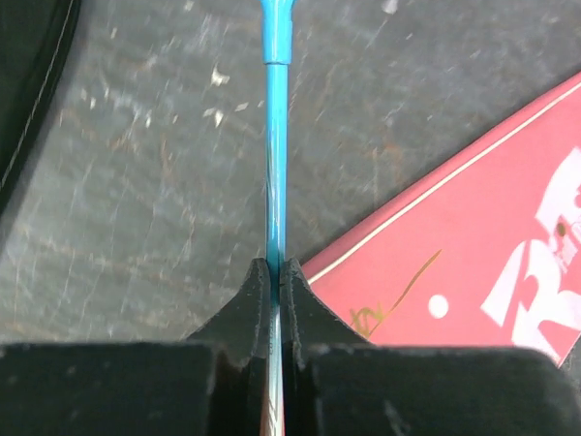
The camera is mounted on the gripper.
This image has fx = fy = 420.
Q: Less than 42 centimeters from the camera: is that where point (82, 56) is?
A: Yes.
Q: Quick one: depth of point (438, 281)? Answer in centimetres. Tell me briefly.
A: 29.1 centimeters or so.
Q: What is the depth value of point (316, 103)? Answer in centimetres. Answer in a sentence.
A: It's roughly 28.7 centimeters from the lens.
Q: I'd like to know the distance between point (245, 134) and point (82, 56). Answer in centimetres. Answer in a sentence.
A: My estimate is 10.2 centimeters.
